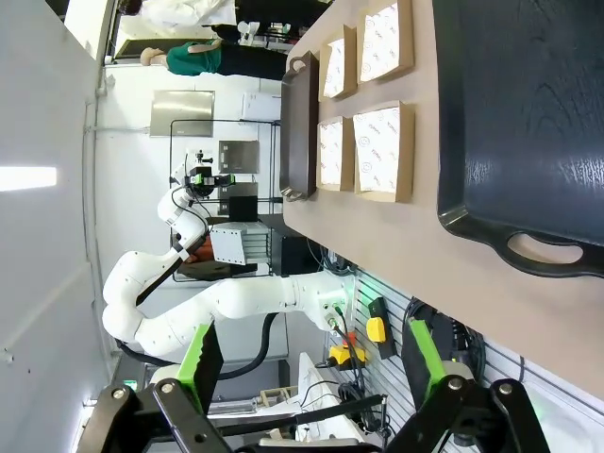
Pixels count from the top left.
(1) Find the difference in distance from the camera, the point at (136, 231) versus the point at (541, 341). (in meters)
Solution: 3.72
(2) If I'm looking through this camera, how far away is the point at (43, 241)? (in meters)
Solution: 2.43
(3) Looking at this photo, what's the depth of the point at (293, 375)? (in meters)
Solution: 4.59
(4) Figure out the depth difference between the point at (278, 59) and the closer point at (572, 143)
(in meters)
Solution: 2.51
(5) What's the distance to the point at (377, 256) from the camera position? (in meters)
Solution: 0.57
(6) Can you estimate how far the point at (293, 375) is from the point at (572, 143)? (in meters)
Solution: 4.86
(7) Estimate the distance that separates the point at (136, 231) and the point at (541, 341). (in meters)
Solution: 4.39
